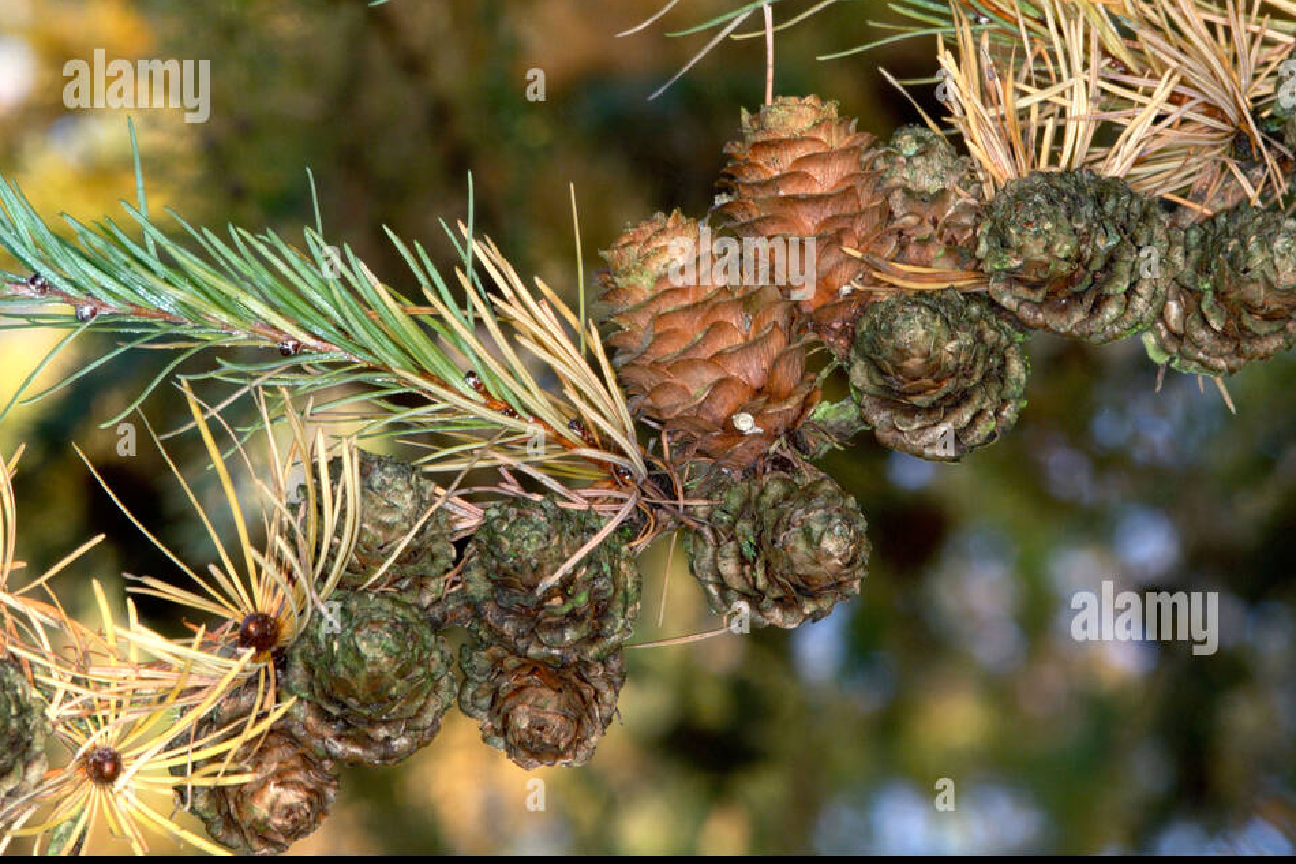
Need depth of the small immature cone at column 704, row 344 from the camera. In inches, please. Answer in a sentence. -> From the lens, the small immature cone at column 704, row 344 is about 11.0in away.
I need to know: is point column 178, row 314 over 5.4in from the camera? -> yes
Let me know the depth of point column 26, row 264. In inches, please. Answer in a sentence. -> The z-distance from the camera to point column 26, row 264 is 10.7in.
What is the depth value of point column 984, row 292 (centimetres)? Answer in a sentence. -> Relative to the camera, point column 984, row 292 sits at a depth of 28.5cm.
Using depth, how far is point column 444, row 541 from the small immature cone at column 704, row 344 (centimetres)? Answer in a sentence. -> In the real scene, point column 444, row 541 and the small immature cone at column 704, row 344 are separated by 3.9cm, point to point.
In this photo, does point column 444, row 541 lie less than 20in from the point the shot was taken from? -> yes
